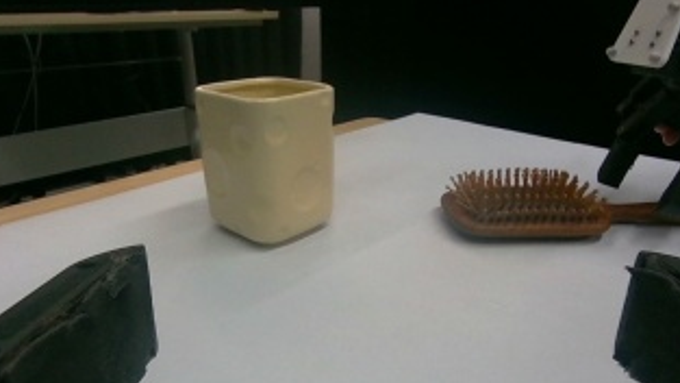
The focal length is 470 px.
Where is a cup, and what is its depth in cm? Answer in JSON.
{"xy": [266, 131], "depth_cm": 31.1}
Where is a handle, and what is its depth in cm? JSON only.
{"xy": [631, 212], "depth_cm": 39.6}
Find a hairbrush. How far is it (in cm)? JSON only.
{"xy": [511, 201], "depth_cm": 38.4}
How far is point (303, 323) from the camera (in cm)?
27.8
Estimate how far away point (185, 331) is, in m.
0.27
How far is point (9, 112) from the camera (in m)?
1.62
